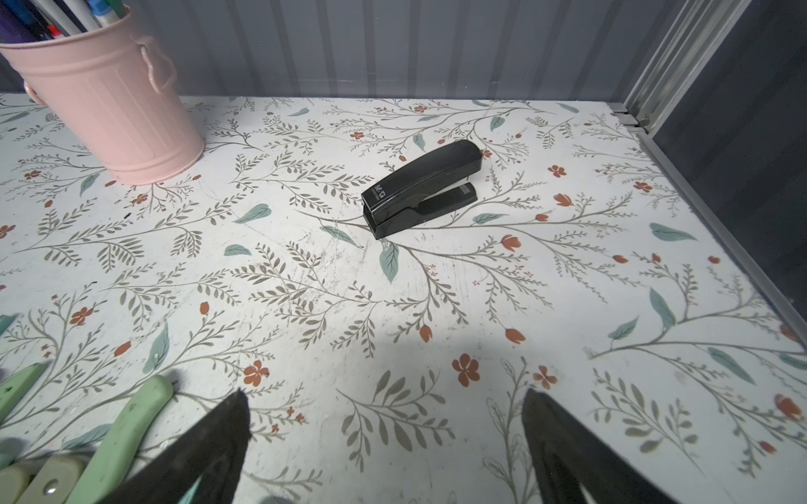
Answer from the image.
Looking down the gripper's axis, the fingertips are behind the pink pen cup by 191 mm.
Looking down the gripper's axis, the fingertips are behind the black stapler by 155 mm.
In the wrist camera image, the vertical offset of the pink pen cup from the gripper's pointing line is 86 mm up.
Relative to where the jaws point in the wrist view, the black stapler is 29 mm up.
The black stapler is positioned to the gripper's right.
